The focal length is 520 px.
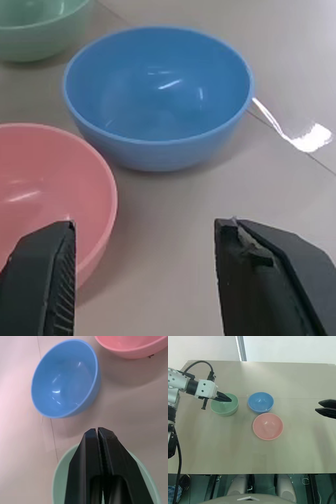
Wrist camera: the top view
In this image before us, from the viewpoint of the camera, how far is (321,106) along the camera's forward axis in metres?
0.435

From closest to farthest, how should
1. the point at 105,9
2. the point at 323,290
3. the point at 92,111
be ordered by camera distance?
the point at 323,290
the point at 92,111
the point at 105,9

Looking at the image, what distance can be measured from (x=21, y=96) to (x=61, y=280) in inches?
14.80

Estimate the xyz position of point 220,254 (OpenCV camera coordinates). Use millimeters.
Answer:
(9, 16, 97)

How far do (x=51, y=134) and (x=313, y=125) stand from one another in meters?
0.212

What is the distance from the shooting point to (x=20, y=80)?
44.0cm

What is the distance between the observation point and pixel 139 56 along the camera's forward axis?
0.401 metres

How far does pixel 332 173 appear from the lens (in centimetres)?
38.7

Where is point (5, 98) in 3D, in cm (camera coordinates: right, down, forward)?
(-13.7, -5.9, 42.5)

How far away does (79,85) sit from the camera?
361 millimetres

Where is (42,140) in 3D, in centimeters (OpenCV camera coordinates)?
(-7.8, -1.7, 31.6)

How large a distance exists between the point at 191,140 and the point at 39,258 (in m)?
0.247

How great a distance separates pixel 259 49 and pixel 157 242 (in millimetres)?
235

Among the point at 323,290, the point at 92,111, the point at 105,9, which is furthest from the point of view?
the point at 105,9

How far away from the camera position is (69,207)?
1.066ft

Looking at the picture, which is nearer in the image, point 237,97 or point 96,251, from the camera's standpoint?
point 96,251

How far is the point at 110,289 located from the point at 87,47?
171 mm

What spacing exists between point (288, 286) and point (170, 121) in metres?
0.330

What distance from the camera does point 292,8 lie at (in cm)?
53.8

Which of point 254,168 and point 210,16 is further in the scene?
point 210,16

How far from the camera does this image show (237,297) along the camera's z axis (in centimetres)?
8.5

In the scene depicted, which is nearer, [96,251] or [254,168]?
[96,251]

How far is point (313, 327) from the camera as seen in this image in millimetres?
67
